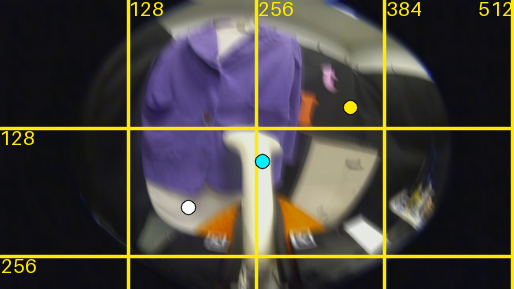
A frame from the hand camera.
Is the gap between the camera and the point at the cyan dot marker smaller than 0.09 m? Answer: No.
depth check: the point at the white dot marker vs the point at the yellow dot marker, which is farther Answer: point at the yellow dot marker
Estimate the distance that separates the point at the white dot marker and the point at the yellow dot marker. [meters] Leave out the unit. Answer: 1.506
